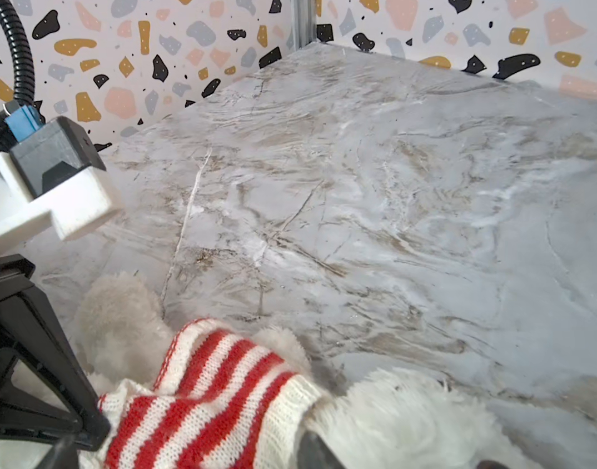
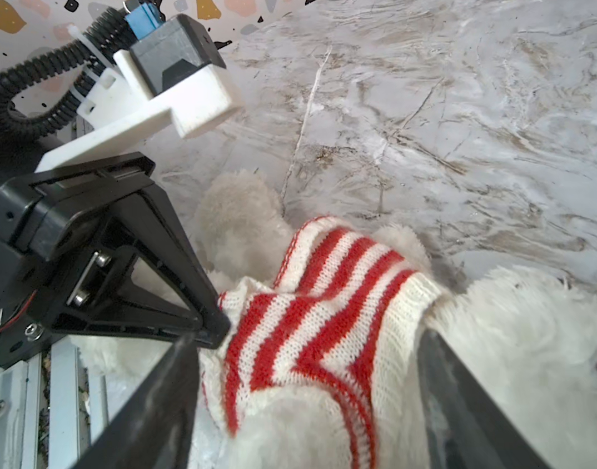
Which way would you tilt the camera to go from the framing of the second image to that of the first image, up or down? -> up
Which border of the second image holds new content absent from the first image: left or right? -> left
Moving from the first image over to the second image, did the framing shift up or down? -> down
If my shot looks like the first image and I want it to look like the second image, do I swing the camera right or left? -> left
